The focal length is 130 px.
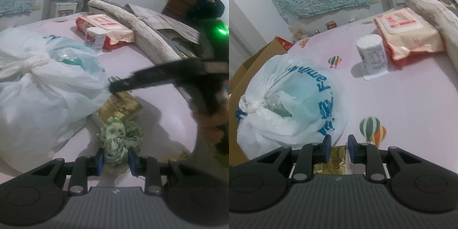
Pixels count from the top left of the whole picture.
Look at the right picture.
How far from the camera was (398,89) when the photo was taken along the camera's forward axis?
0.217 metres

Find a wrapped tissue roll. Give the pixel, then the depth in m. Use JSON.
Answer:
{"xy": [372, 54], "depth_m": 0.228}

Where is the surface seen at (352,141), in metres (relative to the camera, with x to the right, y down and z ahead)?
(0.008, 0.026, 0.123)

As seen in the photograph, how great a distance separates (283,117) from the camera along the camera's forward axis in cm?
16.4

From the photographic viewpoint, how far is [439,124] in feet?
0.508

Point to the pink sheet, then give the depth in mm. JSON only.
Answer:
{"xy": [416, 98], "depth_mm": 192}

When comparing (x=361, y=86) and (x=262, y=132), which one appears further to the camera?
(x=361, y=86)

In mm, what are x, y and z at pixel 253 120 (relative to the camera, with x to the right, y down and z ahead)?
(-130, 9, 160)

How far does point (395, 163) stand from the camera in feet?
0.243

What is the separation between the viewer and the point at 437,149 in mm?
139

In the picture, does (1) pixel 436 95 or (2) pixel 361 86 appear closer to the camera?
(1) pixel 436 95

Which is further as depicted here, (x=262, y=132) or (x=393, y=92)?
(x=393, y=92)

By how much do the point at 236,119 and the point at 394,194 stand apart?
334 millimetres

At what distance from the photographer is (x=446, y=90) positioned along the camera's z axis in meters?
0.173

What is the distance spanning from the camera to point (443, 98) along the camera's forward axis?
171 millimetres

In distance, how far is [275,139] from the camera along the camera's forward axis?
0.504ft

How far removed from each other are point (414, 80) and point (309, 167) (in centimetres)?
22.7

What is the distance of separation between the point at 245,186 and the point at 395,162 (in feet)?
0.270

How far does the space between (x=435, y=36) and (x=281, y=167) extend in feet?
1.001

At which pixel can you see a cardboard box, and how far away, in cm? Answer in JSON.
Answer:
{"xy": [231, 98], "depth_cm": 22.7}
